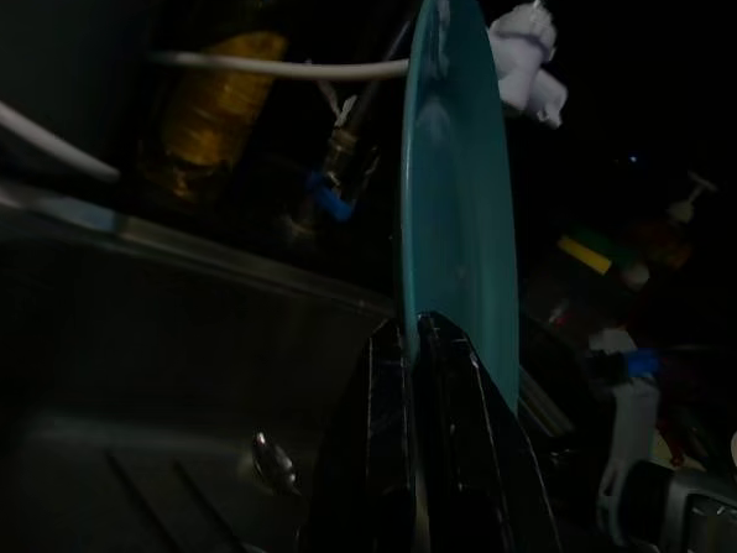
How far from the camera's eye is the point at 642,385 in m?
0.315

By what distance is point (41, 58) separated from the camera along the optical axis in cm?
29.5

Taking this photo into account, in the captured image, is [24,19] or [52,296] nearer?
[24,19]

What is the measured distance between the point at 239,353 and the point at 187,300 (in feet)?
0.228

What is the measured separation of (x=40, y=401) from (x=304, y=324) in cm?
21.4

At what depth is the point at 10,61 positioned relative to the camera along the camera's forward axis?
0.954 feet

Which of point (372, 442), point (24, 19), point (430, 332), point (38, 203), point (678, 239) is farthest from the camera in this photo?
point (678, 239)

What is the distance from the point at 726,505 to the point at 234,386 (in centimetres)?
36.8

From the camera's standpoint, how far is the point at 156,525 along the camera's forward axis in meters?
0.383

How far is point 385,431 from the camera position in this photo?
0.239 ft

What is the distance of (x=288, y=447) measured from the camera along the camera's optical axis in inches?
19.65

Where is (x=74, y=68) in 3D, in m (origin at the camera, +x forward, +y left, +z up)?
(0.306, 0.180, 0.127)

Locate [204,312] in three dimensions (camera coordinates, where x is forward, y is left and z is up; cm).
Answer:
(41.6, 13.6, -2.9)

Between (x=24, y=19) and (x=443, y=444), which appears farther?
(x=24, y=19)

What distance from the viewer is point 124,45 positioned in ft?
1.059

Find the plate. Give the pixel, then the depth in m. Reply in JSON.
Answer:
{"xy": [458, 218], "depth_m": 0.221}

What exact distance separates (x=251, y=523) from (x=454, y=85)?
0.389m

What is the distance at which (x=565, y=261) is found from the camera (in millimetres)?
613
